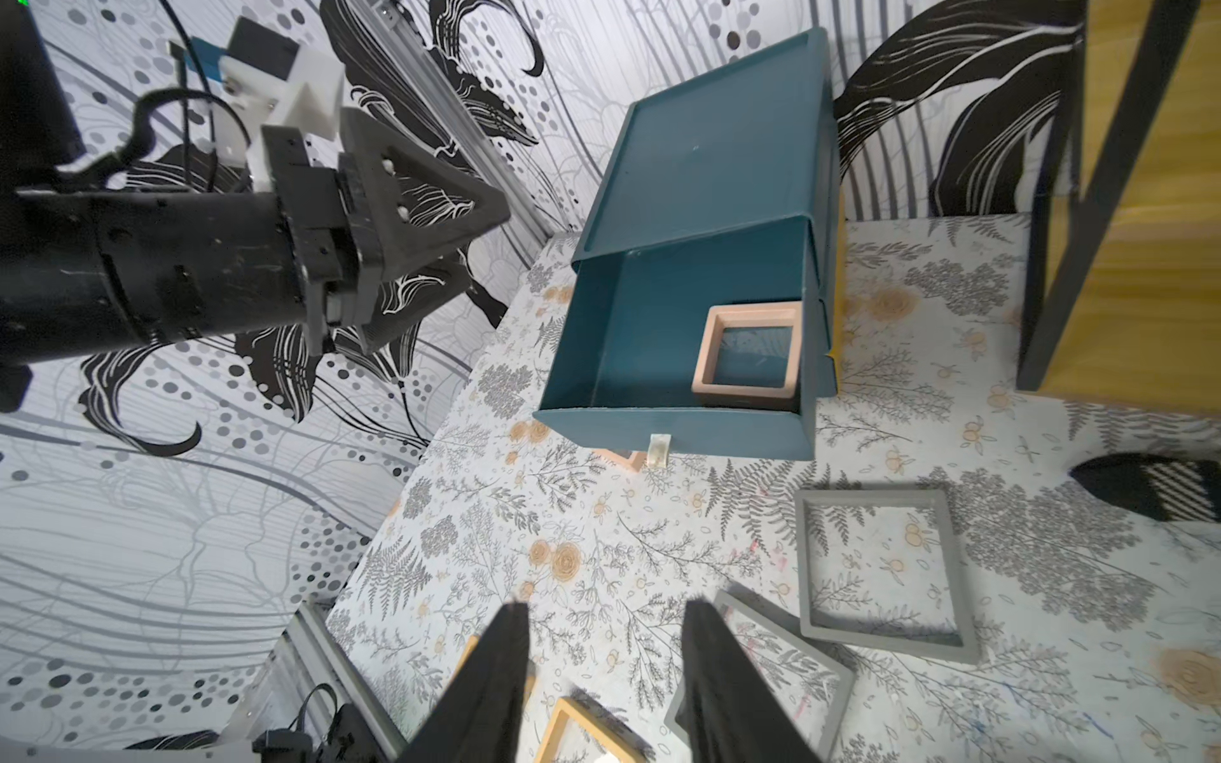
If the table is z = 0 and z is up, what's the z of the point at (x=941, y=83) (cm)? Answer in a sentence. It's 12.1 cm up.
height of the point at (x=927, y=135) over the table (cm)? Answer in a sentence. Its height is 7.5 cm.
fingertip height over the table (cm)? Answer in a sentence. The tips are 32.9 cm up.
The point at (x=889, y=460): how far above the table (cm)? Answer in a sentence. It's 0.0 cm up.
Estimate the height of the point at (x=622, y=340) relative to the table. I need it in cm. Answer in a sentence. It's 15.3 cm up.
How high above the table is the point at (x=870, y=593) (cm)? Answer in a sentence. Its height is 0.0 cm.
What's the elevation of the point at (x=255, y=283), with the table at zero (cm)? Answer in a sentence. It's 38.2 cm up.
